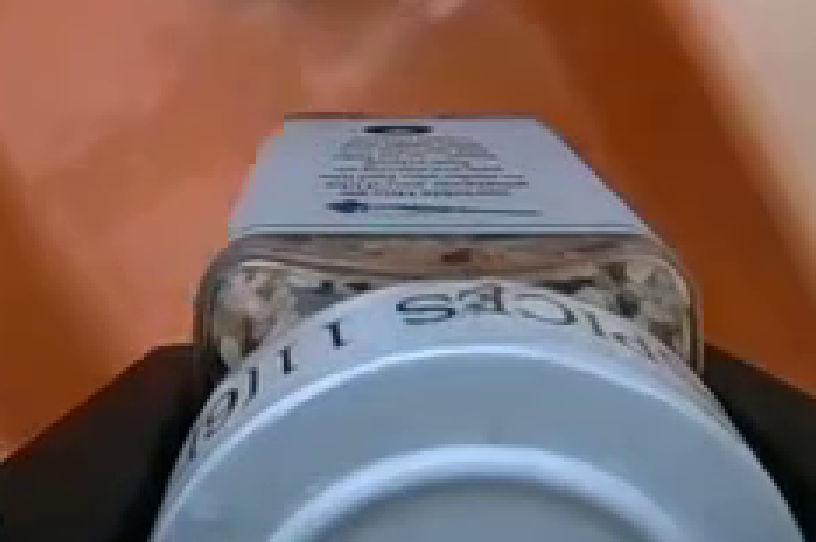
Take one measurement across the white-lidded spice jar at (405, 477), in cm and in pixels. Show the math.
Physical size: about 3.6 cm
Endpoints: (169, 477), (768, 477)
Size in the image = 768 - 169 = 599 px
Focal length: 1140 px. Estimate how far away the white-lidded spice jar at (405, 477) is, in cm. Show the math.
Depth = focal length * physical size / size in the image = 1140 * 3.6 / 599 = 6.9 cm
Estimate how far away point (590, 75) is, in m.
0.228
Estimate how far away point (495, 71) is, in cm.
23.6
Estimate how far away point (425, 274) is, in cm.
8.8
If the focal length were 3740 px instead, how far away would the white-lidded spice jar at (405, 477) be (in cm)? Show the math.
Depth = focal length * physical size / size in the image = 3740 * 3.6 / 599 = 22.5 cm
